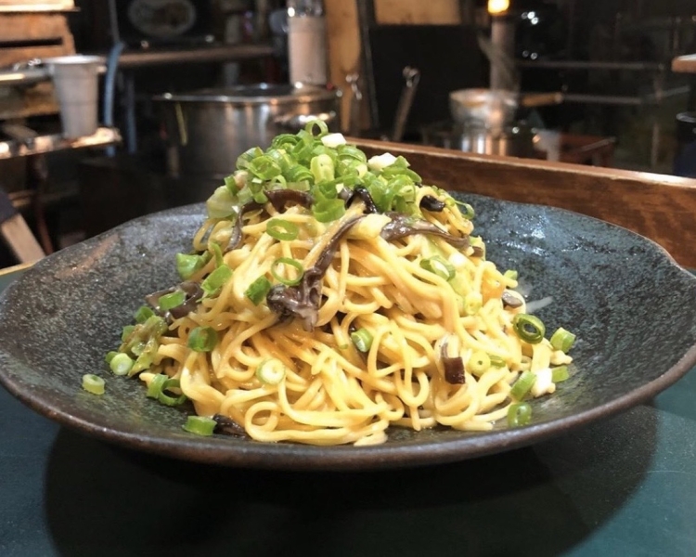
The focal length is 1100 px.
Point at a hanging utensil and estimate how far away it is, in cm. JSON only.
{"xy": [406, 101], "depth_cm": 206.0}
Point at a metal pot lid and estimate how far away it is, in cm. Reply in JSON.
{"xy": [253, 95], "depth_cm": 183.4}
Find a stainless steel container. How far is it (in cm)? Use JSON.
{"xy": [238, 123], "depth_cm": 168.7}
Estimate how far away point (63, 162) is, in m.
2.22
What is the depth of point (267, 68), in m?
2.56
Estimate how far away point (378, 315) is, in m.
1.06
